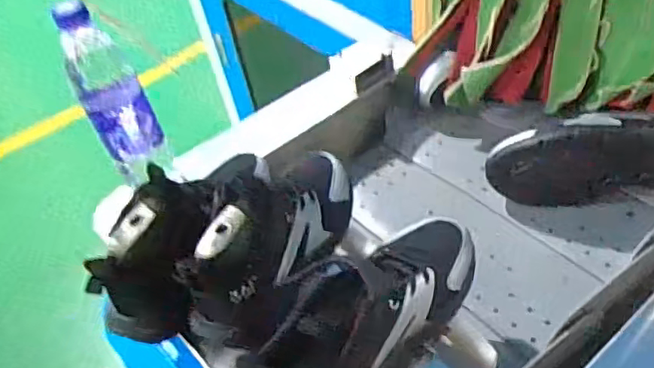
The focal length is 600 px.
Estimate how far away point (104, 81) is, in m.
0.634
